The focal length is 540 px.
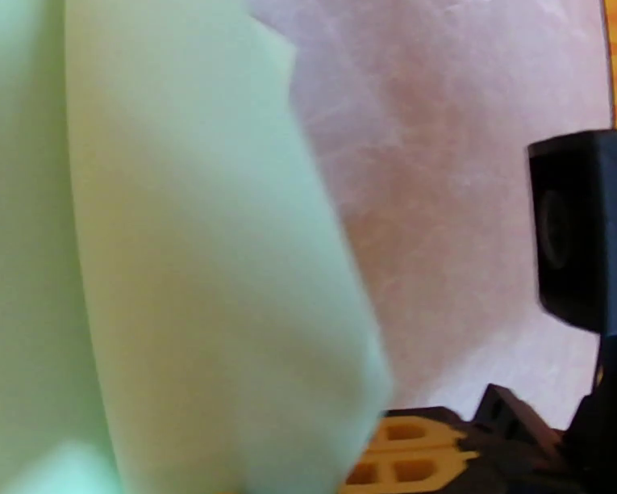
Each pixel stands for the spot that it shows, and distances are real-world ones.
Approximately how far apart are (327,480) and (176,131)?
68mm

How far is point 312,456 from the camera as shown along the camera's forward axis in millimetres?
94

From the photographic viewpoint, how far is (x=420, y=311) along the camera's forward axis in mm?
198

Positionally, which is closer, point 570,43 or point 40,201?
point 40,201

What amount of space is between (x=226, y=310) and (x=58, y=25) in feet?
0.21

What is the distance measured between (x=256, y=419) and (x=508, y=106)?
0.21m

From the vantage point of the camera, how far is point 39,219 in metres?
0.09

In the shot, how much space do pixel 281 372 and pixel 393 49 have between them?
0.12 m

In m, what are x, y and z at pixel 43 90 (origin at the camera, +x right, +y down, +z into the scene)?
(-0.049, -0.029, 0.089)

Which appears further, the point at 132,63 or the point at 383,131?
the point at 383,131

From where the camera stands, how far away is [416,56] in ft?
0.60

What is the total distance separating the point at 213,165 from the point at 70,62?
1.34 inches

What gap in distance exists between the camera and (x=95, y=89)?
0.09m

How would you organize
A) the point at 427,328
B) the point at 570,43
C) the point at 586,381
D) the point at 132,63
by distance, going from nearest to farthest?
1. the point at 132,63
2. the point at 427,328
3. the point at 570,43
4. the point at 586,381

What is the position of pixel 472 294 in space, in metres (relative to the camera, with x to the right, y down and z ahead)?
(0.072, 0.021, 0.231)

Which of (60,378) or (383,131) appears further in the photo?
(383,131)

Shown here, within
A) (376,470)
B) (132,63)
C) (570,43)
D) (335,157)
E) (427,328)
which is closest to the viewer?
(132,63)

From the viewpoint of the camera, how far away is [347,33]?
0.15m

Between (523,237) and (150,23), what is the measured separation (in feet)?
0.79

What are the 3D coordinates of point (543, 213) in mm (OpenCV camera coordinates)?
(55, -7, 118)

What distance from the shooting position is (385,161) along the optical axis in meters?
0.17

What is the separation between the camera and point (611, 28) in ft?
1.68

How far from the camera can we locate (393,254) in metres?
0.18
